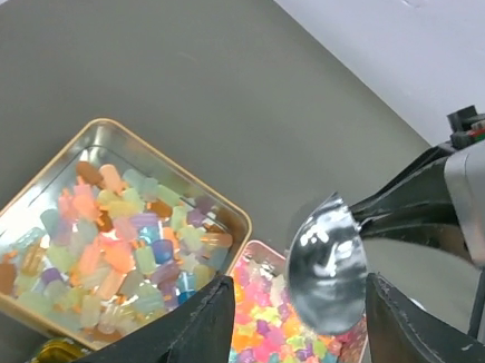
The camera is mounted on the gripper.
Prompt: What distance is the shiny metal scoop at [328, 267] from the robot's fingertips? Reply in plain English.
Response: The separation between the fingertips and the shiny metal scoop at [328, 267] measures 9.3 cm.

